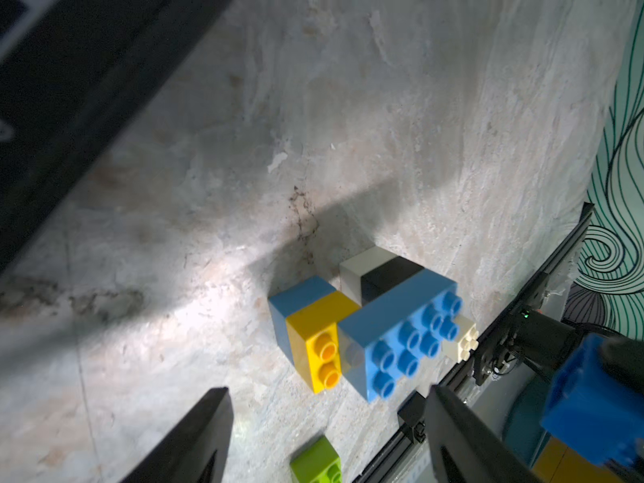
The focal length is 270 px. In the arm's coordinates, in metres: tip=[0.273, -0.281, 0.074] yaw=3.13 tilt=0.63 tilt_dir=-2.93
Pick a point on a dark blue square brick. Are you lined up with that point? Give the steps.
Dark blue square brick: pixel (602, 413)
Going straight down, the gripper lands at: (260, 316)
Offset right in the image ≈ 0.086 m
Offset up in the image ≈ -0.010 m
Image right, in the arm's axes = (cos(yaw), sin(yaw)) = (cos(3.13), sin(3.13)) = (-1.000, 0.012)
Image up, in the arm's axes = (-sin(yaw), cos(yaw)) = (-0.012, -1.000)
Move = offset right × image right + offset up × image up = 0.086 × (-1.000, 0.012) + (-0.010) × (-0.012, -1.000) = (-0.086, 0.011) m
New position = tip + move = (0.273, -0.281) + (-0.086, 0.011) = (0.187, -0.270) m
Length of the move = √((-0.086)² + 0.011²) = 0.087 m
Lined up (within 0.02 m)? 0.087 ≥ 0.02, so no
